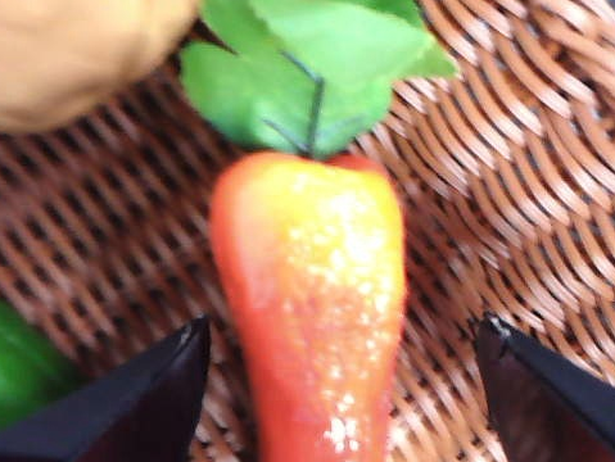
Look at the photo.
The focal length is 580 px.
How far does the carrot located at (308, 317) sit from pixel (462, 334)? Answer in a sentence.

The 3D distance between pixel (462, 334) and the carrot located at (308, 317) comes to 0.059 m.

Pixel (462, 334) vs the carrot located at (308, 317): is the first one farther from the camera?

Yep.

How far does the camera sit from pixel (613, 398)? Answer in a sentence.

From the lens, pixel (613, 398) is about 0.077 m away.

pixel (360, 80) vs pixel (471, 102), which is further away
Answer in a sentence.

Checking pixel (360, 80) against pixel (471, 102), the farther from the camera turns out to be pixel (471, 102).

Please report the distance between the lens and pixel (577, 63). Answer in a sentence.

The camera is separated from pixel (577, 63) by 0.115 m.

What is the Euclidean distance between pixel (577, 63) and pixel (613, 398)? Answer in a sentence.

The distance of pixel (577, 63) from pixel (613, 398) is about 0.070 m.

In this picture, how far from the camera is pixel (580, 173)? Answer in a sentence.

The photo places pixel (580, 173) at a depth of 0.126 m.

